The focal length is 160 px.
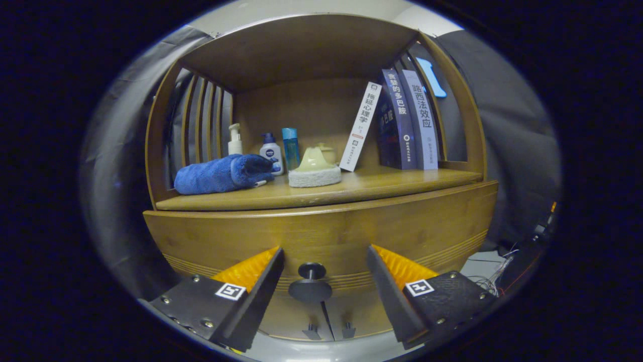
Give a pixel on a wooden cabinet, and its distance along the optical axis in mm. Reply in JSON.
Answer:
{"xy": [321, 232], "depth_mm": 147}

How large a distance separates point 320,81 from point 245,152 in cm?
38.7

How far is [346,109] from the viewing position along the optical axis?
48.4 cm

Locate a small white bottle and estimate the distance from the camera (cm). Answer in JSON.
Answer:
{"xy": [271, 152], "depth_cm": 43.4}

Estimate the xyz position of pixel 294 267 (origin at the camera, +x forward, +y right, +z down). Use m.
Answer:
(0.152, -0.032, 0.096)

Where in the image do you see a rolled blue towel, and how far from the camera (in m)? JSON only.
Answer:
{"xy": [221, 174], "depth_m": 0.214}

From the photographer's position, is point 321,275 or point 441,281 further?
point 321,275

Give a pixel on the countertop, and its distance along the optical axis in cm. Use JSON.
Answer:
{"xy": [371, 187], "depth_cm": 17.2}

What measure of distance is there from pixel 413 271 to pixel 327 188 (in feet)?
0.45

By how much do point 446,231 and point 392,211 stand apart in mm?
91

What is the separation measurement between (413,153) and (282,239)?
0.984 ft

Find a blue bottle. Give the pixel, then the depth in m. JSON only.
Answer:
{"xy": [291, 147], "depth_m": 0.420}

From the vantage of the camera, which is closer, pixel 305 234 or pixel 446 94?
pixel 305 234

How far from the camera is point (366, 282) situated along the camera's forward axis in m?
0.15

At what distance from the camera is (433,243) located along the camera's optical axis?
0.508 feet

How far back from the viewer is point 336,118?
0.49 meters

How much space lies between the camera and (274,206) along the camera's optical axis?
6.44 inches

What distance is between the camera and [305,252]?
15.0 centimetres

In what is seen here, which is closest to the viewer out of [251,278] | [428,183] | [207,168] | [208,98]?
[251,278]

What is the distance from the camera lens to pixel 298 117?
485mm

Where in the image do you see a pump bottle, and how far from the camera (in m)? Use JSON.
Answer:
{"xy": [235, 141], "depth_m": 0.398}

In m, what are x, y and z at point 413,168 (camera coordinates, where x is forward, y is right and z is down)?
(0.304, 0.181, -0.045)

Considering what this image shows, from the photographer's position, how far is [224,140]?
41.6 cm
